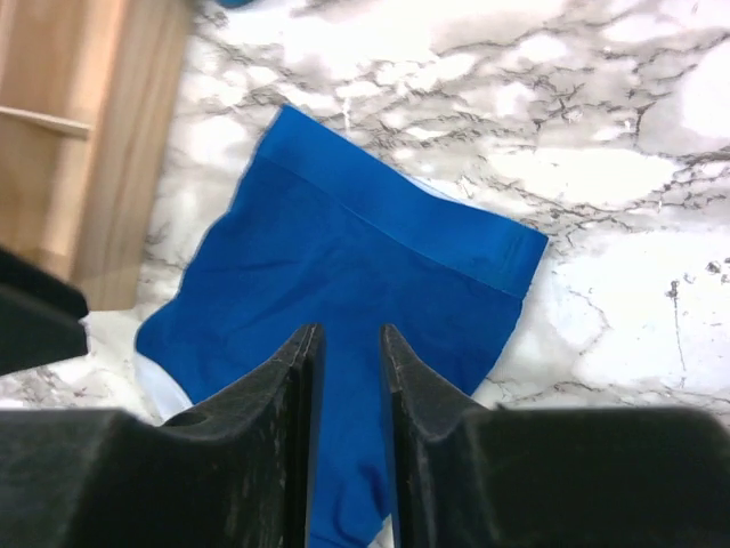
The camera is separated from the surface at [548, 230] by 20 cm.
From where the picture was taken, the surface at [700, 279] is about 18 cm away.
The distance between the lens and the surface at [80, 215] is 26 cm.
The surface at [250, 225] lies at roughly 26 cm from the camera.
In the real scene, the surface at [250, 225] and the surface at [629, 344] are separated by 20 cm, point to point.
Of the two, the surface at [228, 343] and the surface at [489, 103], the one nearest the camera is the surface at [489, 103].
